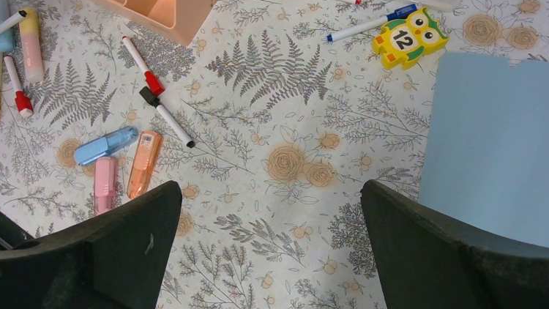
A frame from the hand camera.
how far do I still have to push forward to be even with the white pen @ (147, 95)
0.227 meters

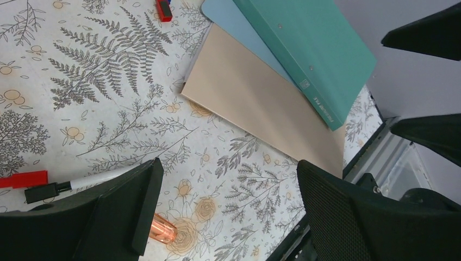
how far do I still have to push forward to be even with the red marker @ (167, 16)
0.225 meters

